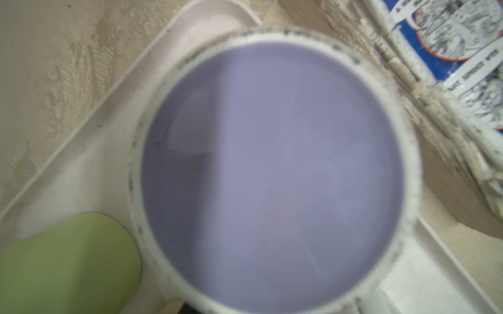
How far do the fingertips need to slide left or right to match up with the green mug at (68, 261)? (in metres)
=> left 0.102
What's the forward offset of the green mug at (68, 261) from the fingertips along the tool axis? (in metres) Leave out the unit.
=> 0.006
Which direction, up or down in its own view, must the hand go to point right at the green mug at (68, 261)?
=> down
